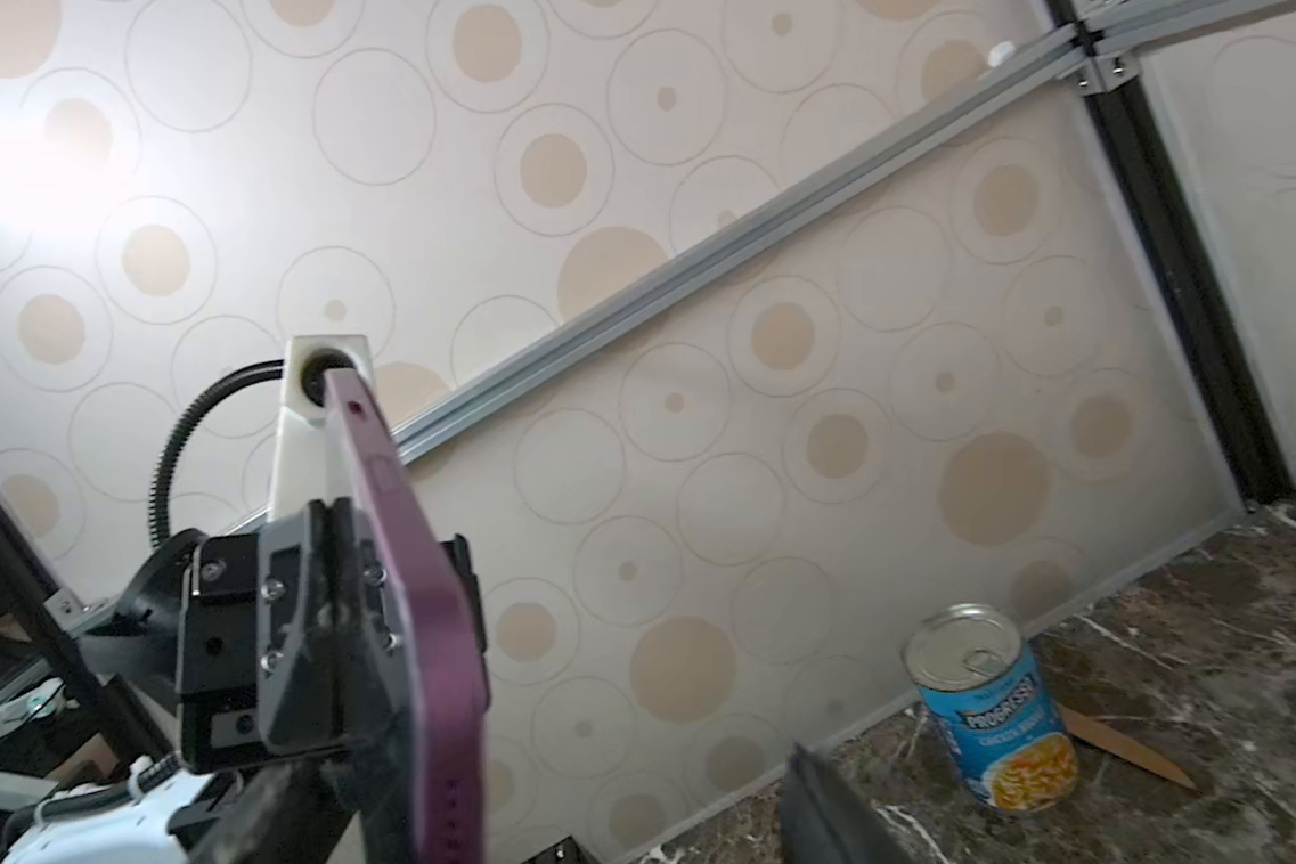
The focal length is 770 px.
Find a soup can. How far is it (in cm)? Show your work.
Location: (993, 714)
Edges: (940, 734), (1044, 685)
Size in the image = sqrt((1044 - 940)**2 + (734 - 685)**2) = 115 px
Real size ~ 7.7 cm
Distance from the camera = focal length * real size / size in the image = 770 * 7.7 / 115 = 51.6 cm
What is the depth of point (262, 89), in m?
0.637
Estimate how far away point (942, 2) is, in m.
0.649
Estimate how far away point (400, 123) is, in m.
0.646
